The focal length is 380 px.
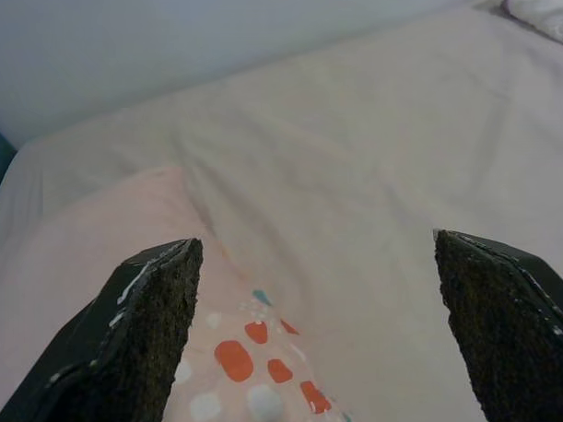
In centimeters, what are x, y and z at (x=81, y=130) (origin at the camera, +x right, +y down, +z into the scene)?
(-45.5, -18.2, 84.6)

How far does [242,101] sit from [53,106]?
44.6 cm

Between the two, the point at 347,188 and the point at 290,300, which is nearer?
the point at 290,300

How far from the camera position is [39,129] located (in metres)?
0.88

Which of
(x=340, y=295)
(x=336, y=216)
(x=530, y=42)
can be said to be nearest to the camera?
(x=340, y=295)

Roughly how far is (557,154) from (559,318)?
0.59 meters

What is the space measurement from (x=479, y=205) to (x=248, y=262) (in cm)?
31.9

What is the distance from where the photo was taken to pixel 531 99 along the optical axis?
61.7 cm

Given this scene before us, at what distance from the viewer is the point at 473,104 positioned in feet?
2.09

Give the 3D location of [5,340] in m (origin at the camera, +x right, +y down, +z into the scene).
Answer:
(-0.235, 0.110, 0.316)

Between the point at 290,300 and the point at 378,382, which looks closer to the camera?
the point at 378,382

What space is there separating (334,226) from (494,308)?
44.2 cm

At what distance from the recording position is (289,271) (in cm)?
48.3

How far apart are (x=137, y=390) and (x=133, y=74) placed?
91.3cm

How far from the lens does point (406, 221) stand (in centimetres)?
50.1

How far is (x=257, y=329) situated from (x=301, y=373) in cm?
4.7

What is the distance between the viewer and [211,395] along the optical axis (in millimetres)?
260

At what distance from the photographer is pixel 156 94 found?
89.2 centimetres

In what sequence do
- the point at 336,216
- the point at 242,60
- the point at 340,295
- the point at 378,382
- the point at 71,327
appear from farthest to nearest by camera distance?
the point at 242,60
the point at 336,216
the point at 340,295
the point at 378,382
the point at 71,327

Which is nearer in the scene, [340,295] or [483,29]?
[340,295]

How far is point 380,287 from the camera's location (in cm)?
44.7

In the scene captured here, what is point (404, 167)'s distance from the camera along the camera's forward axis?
1.858ft

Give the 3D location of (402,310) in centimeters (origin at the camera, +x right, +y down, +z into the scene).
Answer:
(13.6, 11.3, 42.3)
